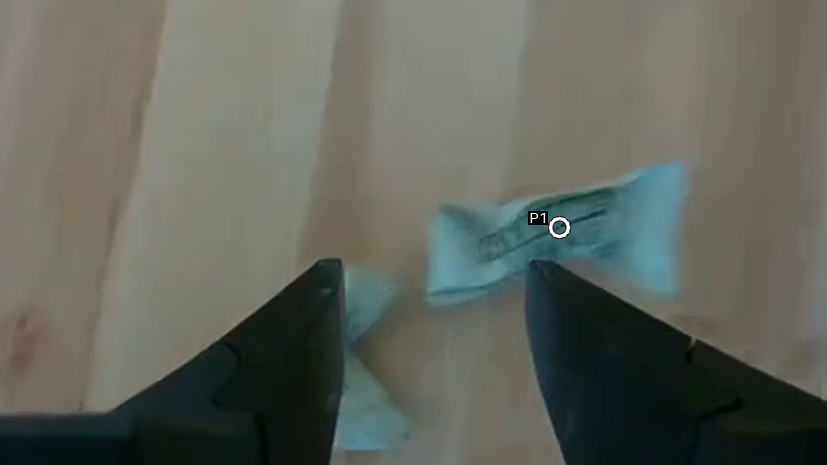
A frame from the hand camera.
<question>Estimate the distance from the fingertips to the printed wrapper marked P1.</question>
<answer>~1.7 inches</answer>
